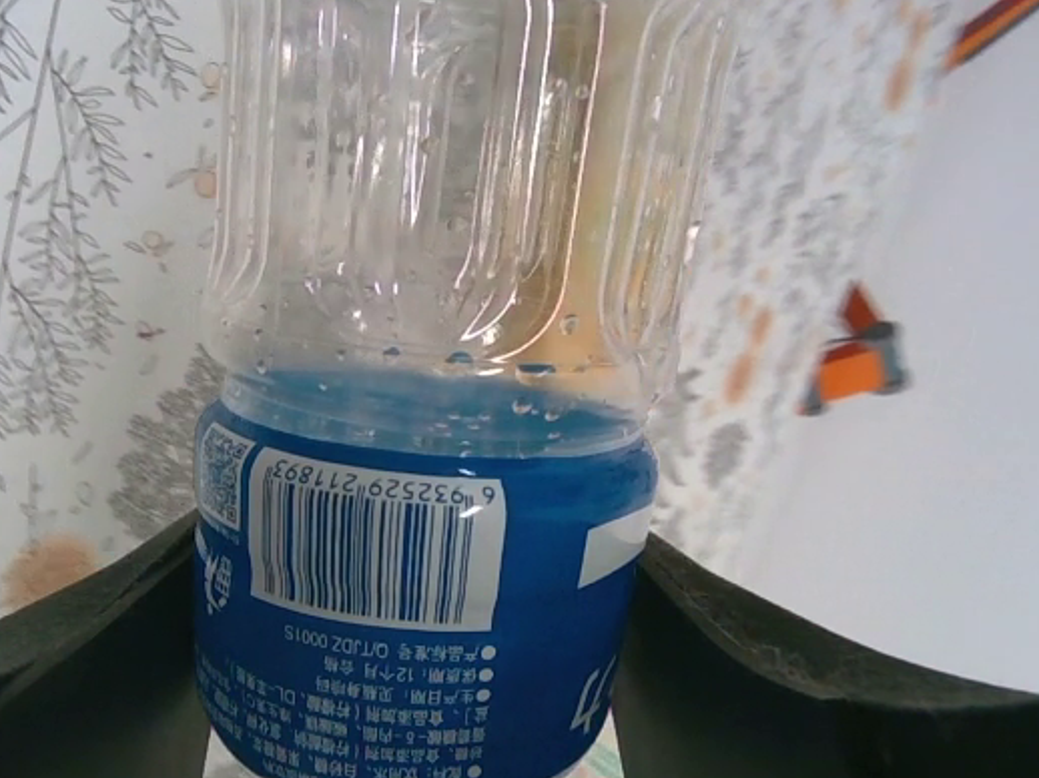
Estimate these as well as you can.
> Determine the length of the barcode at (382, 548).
2.9 cm
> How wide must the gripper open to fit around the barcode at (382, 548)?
1.7 cm
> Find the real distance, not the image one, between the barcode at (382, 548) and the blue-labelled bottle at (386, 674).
1.6 cm
